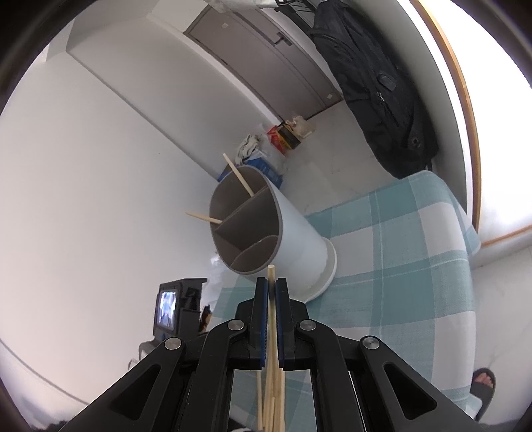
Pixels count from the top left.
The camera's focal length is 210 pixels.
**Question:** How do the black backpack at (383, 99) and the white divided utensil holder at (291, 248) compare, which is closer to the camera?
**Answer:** The white divided utensil holder is nearer the lens.

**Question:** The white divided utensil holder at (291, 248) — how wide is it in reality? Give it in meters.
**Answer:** 0.104m or so.

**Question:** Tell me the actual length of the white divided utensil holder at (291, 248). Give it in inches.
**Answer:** Roughly 7.9in.

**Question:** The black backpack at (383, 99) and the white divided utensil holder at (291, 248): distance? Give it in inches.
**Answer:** 12.9in or so.

